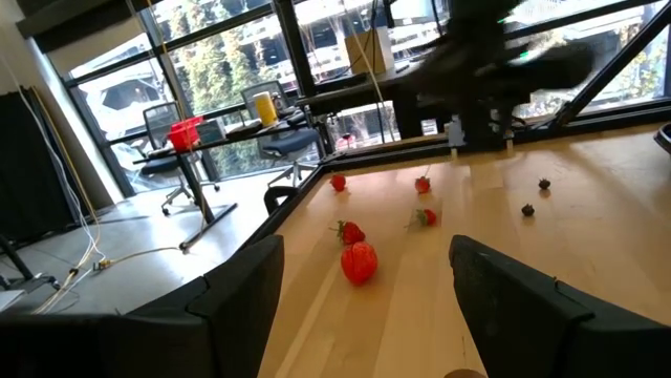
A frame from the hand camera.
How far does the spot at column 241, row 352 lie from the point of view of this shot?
Around 0.07 metres.
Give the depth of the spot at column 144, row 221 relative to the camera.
Around 3.37 metres.
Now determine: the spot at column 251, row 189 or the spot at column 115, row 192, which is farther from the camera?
The spot at column 115, row 192.
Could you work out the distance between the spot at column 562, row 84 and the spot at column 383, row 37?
Around 1.06 metres.
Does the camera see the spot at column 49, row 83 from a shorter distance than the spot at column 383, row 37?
No.
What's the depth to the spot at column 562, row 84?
Around 0.31 metres.
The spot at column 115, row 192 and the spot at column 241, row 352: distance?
Around 4.83 metres.
